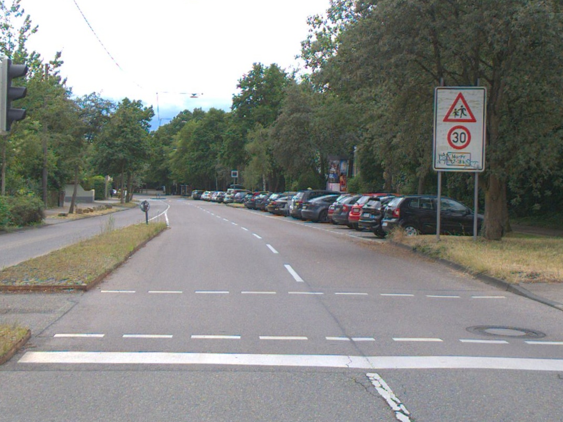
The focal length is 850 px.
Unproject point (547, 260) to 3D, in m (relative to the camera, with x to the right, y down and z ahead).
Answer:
(5.08, 0.88, 16.51)

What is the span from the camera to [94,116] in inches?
1830

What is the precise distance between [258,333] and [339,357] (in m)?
1.41

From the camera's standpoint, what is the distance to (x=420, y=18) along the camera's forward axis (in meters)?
24.2

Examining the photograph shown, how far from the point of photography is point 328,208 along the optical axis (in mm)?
44048

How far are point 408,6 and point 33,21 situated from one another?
55.4ft

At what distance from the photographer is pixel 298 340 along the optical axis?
866 centimetres

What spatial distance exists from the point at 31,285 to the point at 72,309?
2013 mm

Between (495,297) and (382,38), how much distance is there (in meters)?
10.9

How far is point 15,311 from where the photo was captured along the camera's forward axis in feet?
34.2

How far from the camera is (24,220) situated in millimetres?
32510

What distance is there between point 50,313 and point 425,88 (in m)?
16.1

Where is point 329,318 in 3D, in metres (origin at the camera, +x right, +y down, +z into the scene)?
(0.57, 1.21, 10.19)

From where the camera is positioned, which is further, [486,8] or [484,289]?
[486,8]

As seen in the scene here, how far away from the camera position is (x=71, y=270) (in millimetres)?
14142

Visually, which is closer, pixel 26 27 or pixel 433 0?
pixel 433 0

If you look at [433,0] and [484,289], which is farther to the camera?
[433,0]

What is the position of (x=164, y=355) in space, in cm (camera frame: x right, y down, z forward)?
(-105, 123, 764)

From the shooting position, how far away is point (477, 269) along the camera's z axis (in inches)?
627

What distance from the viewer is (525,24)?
1778cm

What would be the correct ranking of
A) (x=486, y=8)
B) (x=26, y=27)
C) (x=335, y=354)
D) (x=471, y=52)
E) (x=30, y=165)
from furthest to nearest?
(x=30, y=165) → (x=26, y=27) → (x=471, y=52) → (x=486, y=8) → (x=335, y=354)

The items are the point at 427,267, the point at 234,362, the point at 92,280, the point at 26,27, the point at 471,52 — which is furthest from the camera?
the point at 26,27

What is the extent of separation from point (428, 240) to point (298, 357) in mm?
14458
